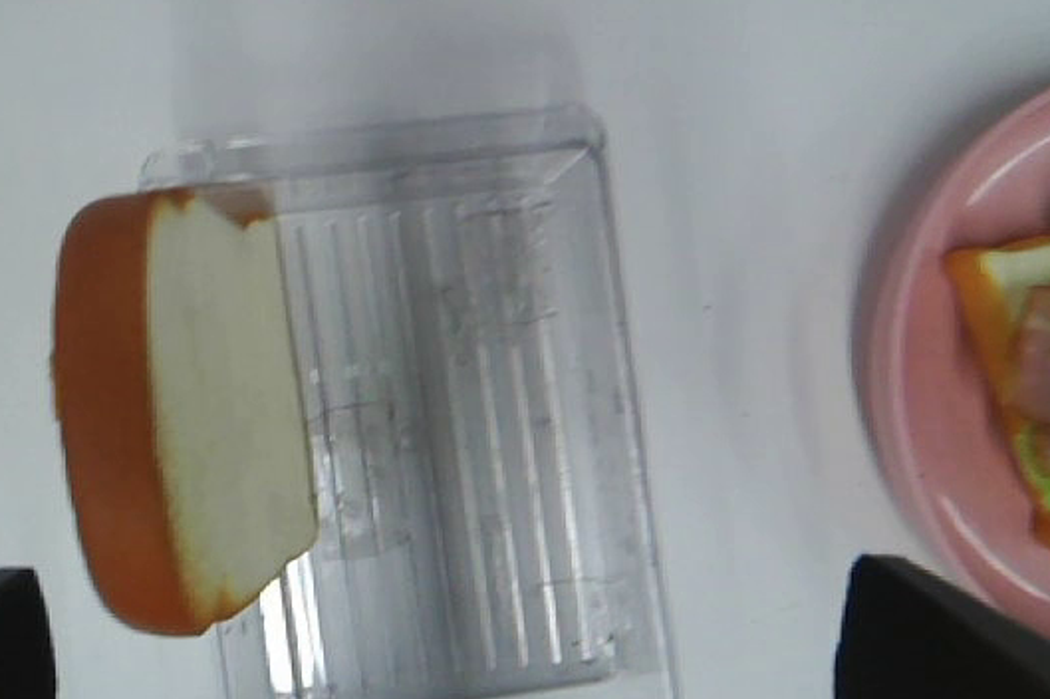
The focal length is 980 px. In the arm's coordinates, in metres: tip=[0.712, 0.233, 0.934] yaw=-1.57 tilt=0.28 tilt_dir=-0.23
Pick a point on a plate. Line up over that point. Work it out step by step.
Plate: at (1015, 187)
Where the gripper would land: (390, 413)
Error right in the image ≈ 0.210 m
Error up in the image ≈ 0.080 m
Image right, in the arm's axes = (cos(yaw), sin(yaw)) = (cos(-1.57), sin(-1.57)) = (0.001, -1.000)
Image up, in the arm's axes = (-sin(yaw), cos(yaw)) = (1.000, 0.001)
Move = error right × image right + error up × image up = 0.210 × (0.001, -1.000) + 0.080 × (1.000, 0.001) = (0.080, -0.210) m
New position = tip + move = (0.712, 0.233) + (0.080, -0.210) = (0.792, 0.023) m
Length of the move = √(0.080² + (-0.210)²) = 0.225 m
Lined up before moving (within 0.02 m)? 0.225 ≥ 0.02, so no
